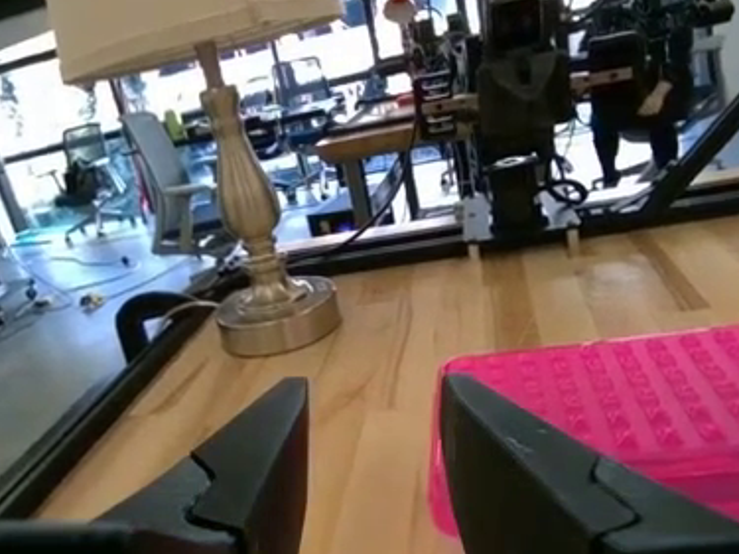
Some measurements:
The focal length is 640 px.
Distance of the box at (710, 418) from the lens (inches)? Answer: 11.0
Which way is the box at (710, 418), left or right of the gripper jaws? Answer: right
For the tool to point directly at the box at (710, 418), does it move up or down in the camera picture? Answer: down
